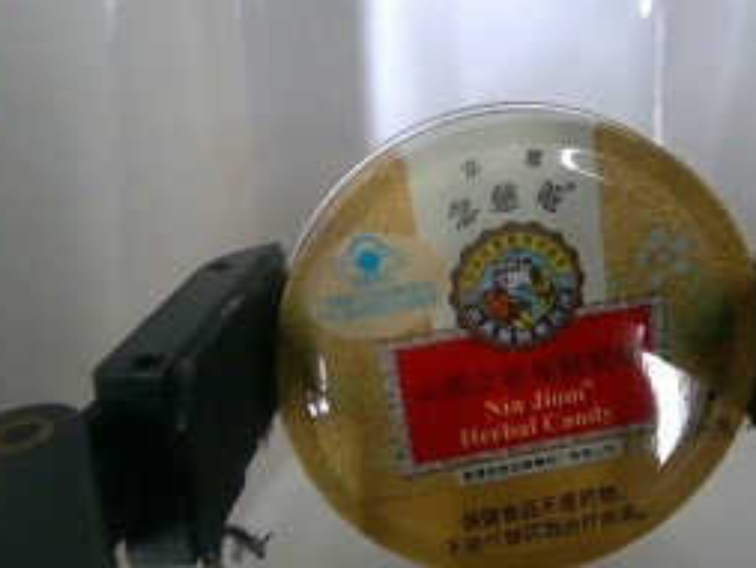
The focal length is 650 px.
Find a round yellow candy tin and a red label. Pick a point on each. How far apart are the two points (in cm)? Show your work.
Round yellow candy tin: pixel (521, 345), depth ≈ 8.6 cm
Red label: pixel (488, 399), depth ≈ 8.8 cm
Difference in the image plane ≈ 0.9 cm
Depth difference = 8.8 − 8.6 = 0.2 cm
Distance = √(difference in the image plane² + depth difference²) = √(0.9² + 0.2²) = 0.9 cm
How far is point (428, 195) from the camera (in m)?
0.081
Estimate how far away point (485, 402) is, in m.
0.088
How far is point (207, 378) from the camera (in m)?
0.072
